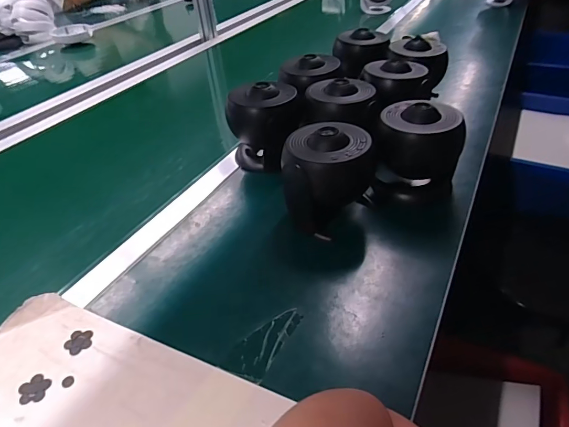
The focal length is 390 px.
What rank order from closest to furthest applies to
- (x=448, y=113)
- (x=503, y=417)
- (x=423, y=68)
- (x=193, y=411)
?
(x=193, y=411) → (x=448, y=113) → (x=423, y=68) → (x=503, y=417)

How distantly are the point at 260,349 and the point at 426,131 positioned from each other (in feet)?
1.071

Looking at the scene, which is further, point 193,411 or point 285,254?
point 285,254

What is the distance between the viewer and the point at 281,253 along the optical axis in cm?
52.0

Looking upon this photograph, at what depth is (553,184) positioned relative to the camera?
95.9cm

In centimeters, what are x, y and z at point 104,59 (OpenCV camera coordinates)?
(-91.9, -79.1, 204.4)

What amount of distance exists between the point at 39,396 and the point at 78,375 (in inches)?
1.32

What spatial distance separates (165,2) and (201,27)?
800 millimetres

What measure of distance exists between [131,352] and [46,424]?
8.3 cm

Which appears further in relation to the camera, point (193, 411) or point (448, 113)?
point (448, 113)

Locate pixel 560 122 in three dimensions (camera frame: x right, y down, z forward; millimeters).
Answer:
(821, -270, 1135)

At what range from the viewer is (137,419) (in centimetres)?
34.5

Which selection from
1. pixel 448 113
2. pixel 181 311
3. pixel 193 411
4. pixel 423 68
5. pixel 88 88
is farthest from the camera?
pixel 88 88

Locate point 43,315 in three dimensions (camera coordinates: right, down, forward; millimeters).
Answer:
(-256, 108, 432)

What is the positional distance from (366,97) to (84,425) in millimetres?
512

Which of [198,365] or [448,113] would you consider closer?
[198,365]

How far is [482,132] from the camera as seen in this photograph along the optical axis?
68.4cm

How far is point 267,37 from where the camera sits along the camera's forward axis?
7.163 ft

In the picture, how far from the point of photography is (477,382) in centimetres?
83.0

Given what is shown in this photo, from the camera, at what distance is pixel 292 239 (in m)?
0.532

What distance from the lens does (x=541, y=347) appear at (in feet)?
3.610

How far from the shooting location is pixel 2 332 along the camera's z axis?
0.420 m

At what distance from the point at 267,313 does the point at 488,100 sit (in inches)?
25.65
